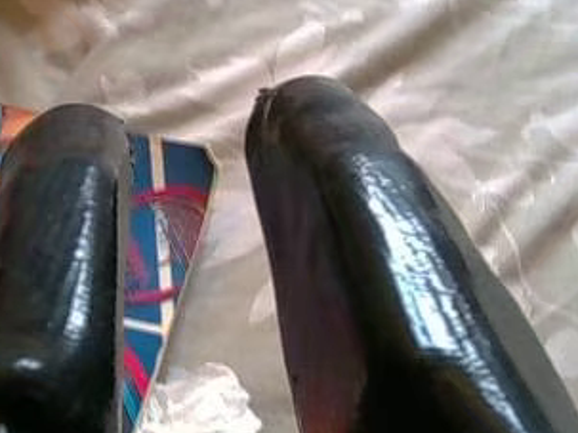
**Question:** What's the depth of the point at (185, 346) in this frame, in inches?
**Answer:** roughly 11.0 in

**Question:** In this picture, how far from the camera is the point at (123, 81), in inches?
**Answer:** roughly 13.5 in

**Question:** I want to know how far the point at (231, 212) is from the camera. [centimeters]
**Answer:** roughly 31.8 cm

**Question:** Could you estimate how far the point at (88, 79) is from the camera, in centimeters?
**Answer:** roughly 34.1 cm

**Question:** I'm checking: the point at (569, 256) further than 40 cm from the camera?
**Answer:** no

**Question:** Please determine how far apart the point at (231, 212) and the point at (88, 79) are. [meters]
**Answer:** roughly 0.093 m

